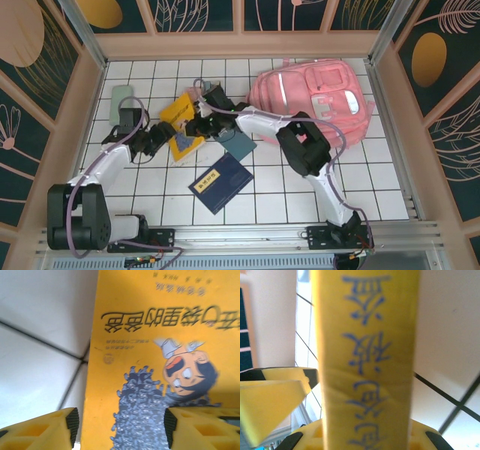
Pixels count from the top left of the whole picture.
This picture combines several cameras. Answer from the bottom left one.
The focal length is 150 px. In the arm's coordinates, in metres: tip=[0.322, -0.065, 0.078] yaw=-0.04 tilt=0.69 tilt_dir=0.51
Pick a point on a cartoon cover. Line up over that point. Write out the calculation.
Cartoon cover: pixel (157, 345)
Going straight down, the gripper lands at: (93, 395)
Gap right in the image ≈ 0.043 m
Gap up in the image ≈ 0.044 m
Image right, in the arm's axes = (cos(yaw), sin(yaw)) = (cos(-0.04), sin(-0.04)) = (0.999, -0.040)
Image up, in the arm's axes = (-sin(yaw), cos(yaw)) = (0.040, 0.999)
Move = gap right × image right + gap up × image up = 0.043 × (0.999, -0.040) + 0.044 × (0.040, 0.999) = (0.045, 0.042) m
Goal = tip + move = (0.322, -0.065) + (0.045, 0.042) = (0.367, -0.023) m
Length of the move = √(0.045² + 0.042²) = 0.062 m
Lined up to begin with (within 0.02 m)? 0.062 ≥ 0.02, so no
